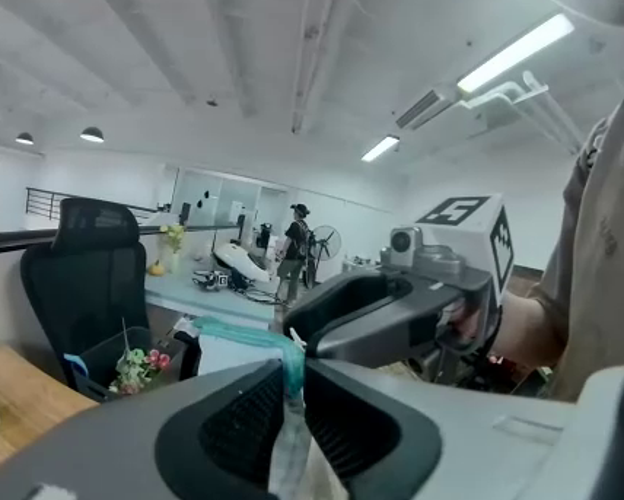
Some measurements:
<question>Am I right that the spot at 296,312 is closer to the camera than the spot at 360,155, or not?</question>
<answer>yep</answer>
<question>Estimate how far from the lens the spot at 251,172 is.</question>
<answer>4.813 m</answer>
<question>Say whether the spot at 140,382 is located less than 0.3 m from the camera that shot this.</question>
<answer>nope</answer>
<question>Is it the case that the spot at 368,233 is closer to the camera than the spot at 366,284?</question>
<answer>nope</answer>
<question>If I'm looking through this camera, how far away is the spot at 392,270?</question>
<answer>0.180 m</answer>
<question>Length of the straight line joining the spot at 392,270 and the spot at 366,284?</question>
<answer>0.028 m</answer>
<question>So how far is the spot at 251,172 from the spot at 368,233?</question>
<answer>3.132 m</answer>
